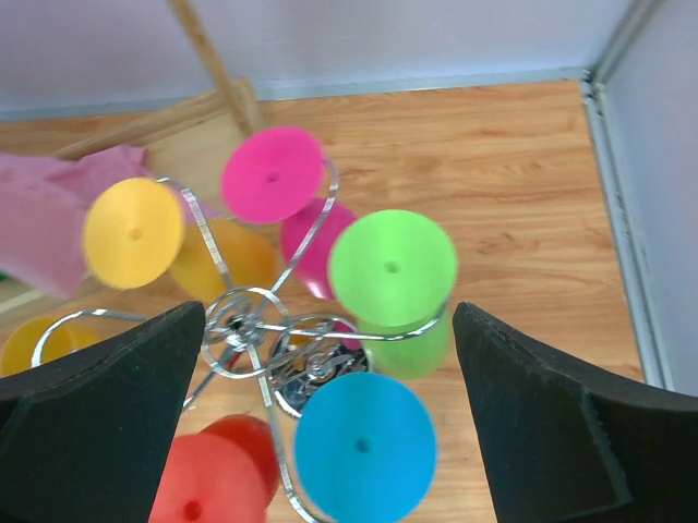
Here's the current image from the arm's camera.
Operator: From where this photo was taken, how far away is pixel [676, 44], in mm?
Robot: ~531 millimeters
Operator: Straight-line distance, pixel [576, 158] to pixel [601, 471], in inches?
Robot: ~26.2 inches
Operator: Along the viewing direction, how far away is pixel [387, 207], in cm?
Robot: ~63.6 centimeters
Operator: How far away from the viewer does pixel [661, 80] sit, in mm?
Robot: ~561 millimeters
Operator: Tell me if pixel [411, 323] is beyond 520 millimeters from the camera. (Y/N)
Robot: N
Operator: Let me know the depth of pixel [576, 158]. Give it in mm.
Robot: ~628 millimeters
